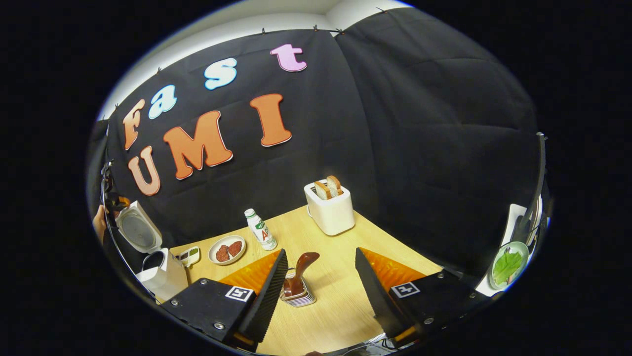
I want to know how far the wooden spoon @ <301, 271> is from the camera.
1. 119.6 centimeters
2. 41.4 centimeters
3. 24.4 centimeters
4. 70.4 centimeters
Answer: 3
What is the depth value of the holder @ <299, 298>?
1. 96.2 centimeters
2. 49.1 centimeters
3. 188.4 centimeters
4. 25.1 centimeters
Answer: 4
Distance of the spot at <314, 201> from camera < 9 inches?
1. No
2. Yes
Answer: 1
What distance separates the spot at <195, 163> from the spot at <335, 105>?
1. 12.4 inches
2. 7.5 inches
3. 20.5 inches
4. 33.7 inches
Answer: 4
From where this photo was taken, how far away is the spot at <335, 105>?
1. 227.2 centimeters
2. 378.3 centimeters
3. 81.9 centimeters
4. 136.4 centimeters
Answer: 3
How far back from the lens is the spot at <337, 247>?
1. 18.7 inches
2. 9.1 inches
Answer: 1
